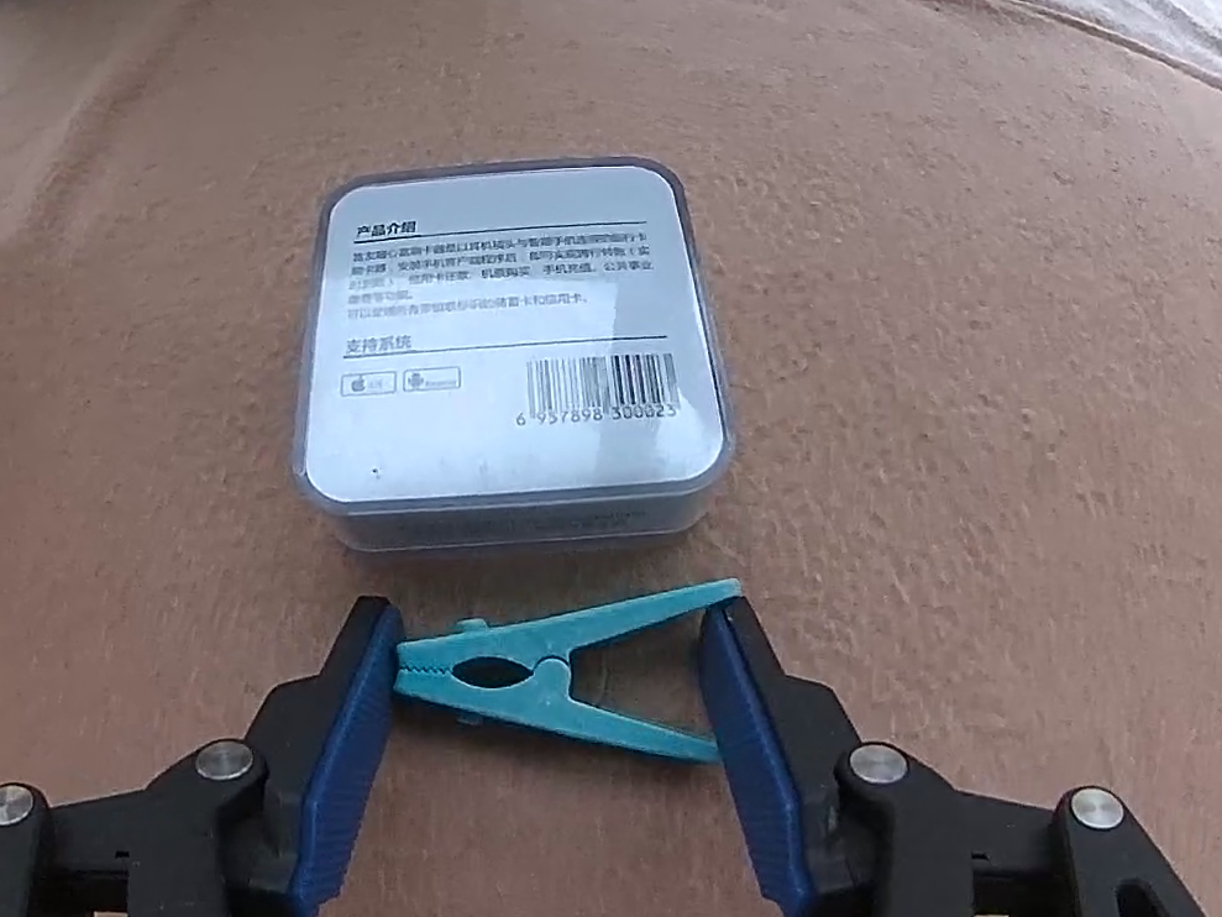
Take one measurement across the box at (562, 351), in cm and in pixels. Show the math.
Actual span ≈ 6.8 cm
Opposite edges: (303, 366), (714, 343)
Apparent span = √((714 − 303)² + (366 − 343)²) = 412 px
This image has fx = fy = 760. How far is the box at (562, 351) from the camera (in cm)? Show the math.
Depth = focal length × actual span / apparent span = 760 × 6.8 / 412 = 12.5 cm
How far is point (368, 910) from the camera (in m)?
0.103
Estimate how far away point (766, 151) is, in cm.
17.6
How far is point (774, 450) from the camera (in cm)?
14.0
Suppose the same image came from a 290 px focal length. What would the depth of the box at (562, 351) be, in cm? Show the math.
Depth = focal length × actual span / apparent span = 290 × 6.8 / 412 = 4.8 cm
